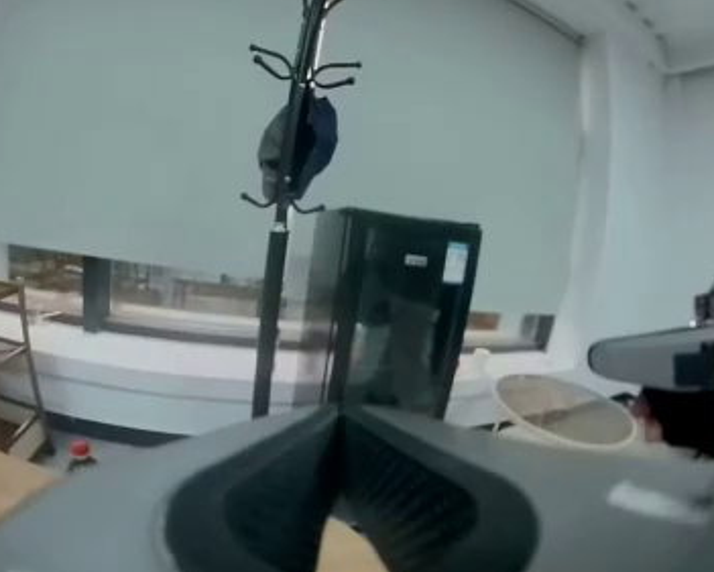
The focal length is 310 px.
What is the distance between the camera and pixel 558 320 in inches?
70.45

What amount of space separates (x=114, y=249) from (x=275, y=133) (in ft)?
2.682

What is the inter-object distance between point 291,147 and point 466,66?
1.157 meters

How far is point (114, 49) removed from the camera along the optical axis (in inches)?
30.20

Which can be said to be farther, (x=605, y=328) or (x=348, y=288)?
(x=605, y=328)

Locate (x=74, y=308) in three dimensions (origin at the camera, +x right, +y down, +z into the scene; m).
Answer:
(-1.254, 0.132, 1.056)

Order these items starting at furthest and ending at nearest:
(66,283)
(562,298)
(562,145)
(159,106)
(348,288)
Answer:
(562,298) → (562,145) → (66,283) → (159,106) → (348,288)

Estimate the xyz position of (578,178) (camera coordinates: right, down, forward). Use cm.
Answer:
(136.8, -62.2, 161.4)

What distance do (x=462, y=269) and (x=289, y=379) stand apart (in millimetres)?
733

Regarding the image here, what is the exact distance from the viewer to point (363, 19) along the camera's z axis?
103.8 cm

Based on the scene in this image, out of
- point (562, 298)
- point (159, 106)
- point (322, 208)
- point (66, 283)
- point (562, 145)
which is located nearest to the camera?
point (322, 208)

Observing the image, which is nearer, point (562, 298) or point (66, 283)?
point (66, 283)

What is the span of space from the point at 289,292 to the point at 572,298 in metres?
1.657

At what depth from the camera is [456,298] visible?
31.25 inches

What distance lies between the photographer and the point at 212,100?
95.4 cm

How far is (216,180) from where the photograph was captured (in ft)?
3.397

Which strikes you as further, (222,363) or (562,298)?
(562,298)

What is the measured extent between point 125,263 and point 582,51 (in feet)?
9.424

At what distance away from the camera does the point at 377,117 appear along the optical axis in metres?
1.161

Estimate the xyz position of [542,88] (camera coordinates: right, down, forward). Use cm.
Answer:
(106.8, -107.2, 140.0)

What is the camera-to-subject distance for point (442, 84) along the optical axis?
1.215 metres

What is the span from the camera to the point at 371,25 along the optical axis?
1.055 meters

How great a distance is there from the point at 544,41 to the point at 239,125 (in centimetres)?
179.7
